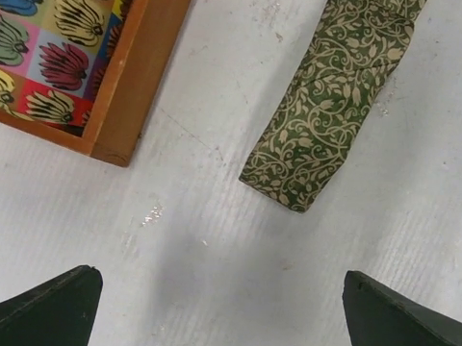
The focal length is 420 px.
Question: Is the fabric at x=364, y=29 on the left or right of the gripper as seen in the photo?
Answer: right

Question: How far ahead along the tool axis is the fabric at x=364, y=29 from the TCP? A rough figure will do.
Answer: about 11 cm

